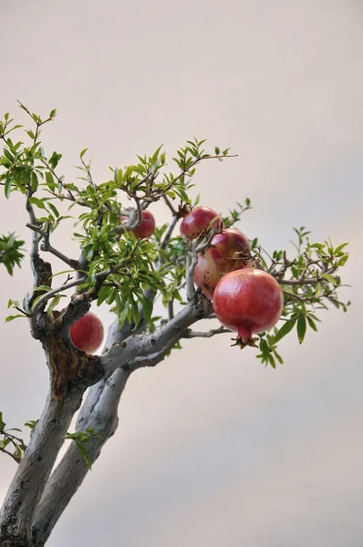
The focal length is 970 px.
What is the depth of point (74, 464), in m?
1.16
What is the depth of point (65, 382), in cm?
105.0
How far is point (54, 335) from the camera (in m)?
1.03
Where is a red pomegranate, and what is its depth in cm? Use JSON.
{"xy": [248, 303], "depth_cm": 96.1}
